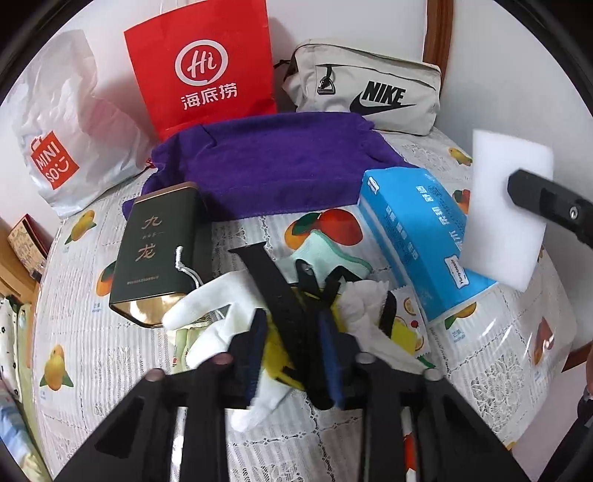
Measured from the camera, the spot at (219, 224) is ten inches away.
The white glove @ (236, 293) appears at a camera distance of five inches.
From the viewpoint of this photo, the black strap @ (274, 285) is five inches away.
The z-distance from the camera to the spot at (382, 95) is thirteen inches.
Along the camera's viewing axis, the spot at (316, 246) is seven inches out.
